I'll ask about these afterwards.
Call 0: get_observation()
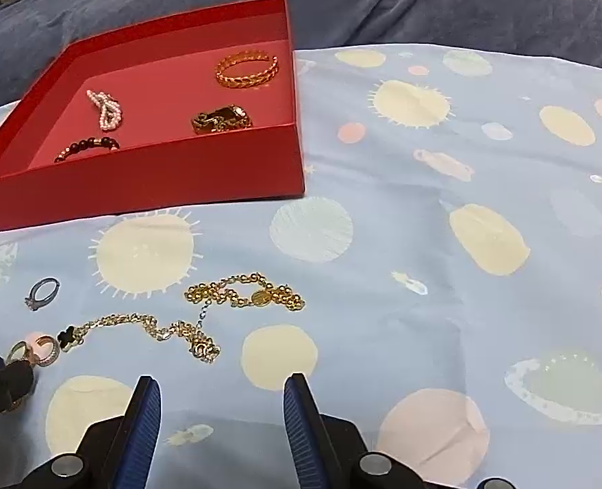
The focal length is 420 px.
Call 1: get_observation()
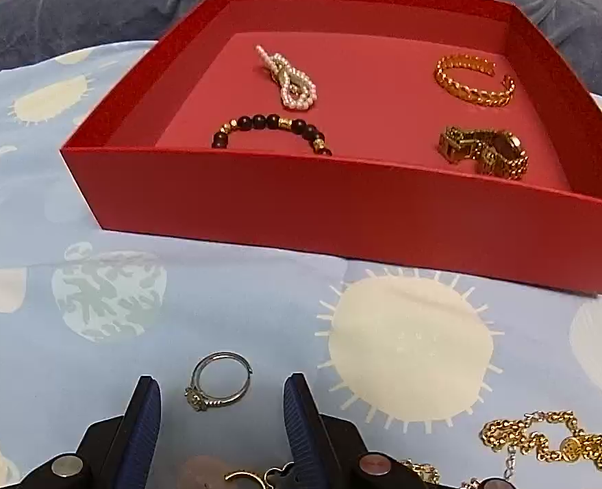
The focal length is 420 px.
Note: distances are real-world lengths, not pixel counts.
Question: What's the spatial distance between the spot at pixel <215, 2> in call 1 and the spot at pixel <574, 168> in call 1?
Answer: Looks like 10.7 inches.

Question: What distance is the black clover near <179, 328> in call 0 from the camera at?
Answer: Maybe 7.8 inches.

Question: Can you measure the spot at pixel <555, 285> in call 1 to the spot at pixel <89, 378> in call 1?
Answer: It's about 7.5 inches.

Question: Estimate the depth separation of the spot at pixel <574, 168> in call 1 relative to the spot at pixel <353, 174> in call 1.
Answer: 2.2 inches.

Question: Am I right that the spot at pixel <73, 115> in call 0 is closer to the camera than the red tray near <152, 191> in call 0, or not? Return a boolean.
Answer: false

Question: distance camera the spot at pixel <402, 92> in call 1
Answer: Its depth is about 10.1 inches.

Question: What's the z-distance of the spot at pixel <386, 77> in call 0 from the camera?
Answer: Depth: 13.5 inches.

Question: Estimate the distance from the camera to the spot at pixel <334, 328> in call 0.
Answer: 7.7 inches.

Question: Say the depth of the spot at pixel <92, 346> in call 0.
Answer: 7.6 inches, roughly.

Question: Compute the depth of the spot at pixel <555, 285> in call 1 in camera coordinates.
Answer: Around 6.1 inches.

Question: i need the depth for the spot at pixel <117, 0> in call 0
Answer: It's 27.5 inches away.

